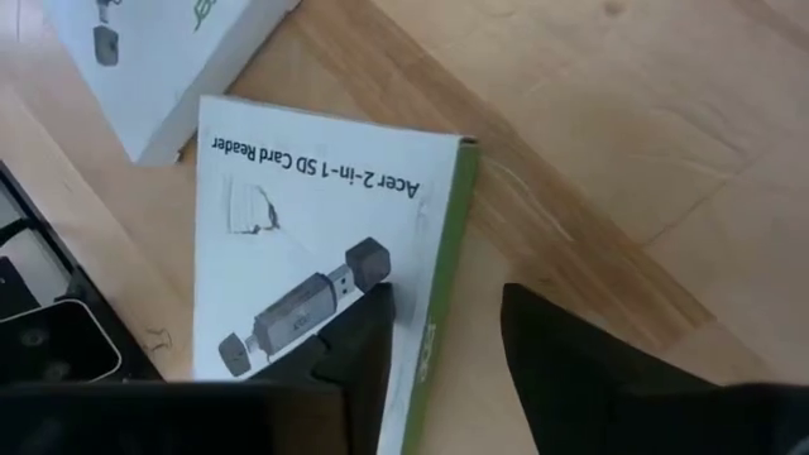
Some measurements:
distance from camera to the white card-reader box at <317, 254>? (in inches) 4.0 inches
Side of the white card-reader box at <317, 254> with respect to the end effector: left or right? left
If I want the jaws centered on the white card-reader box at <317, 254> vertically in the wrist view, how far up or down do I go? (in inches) 0.6 inches up
